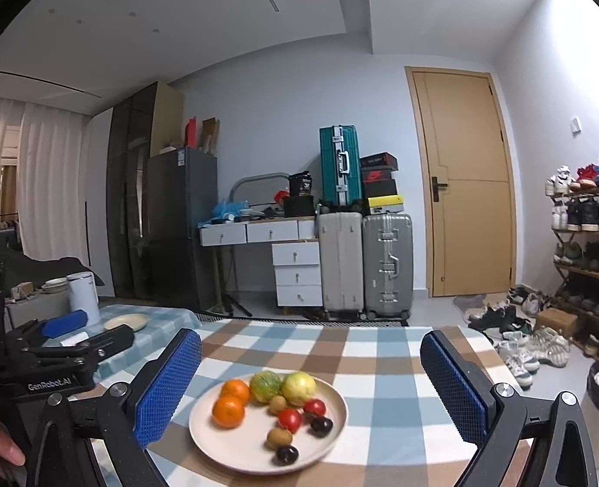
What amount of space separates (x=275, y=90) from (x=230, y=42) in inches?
30.96

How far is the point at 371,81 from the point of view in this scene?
2.35m

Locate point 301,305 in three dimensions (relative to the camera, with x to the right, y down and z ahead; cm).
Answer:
(1.7, 50.2, 212.9)

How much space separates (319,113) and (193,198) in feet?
4.86

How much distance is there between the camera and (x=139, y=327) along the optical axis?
2.875 ft

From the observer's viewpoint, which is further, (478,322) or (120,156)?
(120,156)

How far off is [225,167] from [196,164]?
1.419 feet

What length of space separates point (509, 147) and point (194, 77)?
149.23 inches

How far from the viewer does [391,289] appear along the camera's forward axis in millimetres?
1865

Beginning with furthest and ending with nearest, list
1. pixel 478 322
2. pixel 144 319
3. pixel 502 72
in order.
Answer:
pixel 502 72, pixel 478 322, pixel 144 319

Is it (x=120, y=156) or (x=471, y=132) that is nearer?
(x=471, y=132)

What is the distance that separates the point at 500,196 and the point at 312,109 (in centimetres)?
219.7

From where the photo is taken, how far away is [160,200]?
7.680 feet

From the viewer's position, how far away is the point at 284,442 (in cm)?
23.4

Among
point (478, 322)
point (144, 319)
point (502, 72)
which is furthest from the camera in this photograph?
point (502, 72)

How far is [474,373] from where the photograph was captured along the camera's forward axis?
0.07 meters

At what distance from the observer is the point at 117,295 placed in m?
2.79

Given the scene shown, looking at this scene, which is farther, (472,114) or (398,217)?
(472,114)

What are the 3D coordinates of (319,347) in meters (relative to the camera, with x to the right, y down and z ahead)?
(0.042, 0.217, 0.525)

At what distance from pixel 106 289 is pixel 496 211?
4709 mm

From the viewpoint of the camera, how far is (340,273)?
1.98 metres

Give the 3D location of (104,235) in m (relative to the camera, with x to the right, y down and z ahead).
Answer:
(-2.475, -0.142, 2.714)

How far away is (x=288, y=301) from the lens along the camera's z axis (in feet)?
7.08
